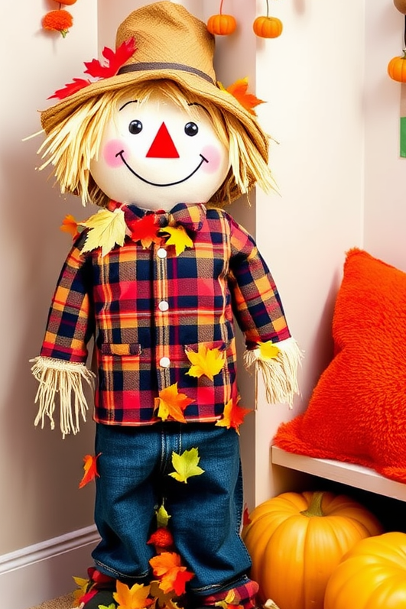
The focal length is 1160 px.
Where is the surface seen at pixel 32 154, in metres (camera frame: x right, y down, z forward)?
(-0.38, -0.33, 2.59)

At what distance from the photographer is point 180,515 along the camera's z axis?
2.41m

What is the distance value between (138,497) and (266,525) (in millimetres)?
327

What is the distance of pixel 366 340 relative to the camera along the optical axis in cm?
258

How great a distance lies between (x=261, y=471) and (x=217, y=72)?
0.91 metres

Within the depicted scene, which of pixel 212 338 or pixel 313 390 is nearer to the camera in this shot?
pixel 212 338

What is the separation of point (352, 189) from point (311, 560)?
887 millimetres

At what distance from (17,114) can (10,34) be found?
176 mm

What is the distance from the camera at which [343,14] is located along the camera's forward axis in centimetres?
269

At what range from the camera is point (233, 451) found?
8.05ft

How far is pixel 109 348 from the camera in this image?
2.37 m

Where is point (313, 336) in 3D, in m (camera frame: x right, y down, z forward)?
(0.26, 0.08, 2.77)

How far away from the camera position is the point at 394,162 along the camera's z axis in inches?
108

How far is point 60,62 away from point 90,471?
912 mm

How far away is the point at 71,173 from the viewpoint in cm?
233

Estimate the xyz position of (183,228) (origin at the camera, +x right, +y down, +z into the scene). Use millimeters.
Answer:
(-40, -153, 2342)

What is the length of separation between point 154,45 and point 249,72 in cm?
25

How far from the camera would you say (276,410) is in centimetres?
270

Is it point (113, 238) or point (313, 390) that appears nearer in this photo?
point (113, 238)

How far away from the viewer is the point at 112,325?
2.36m

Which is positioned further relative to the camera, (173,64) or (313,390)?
(313,390)
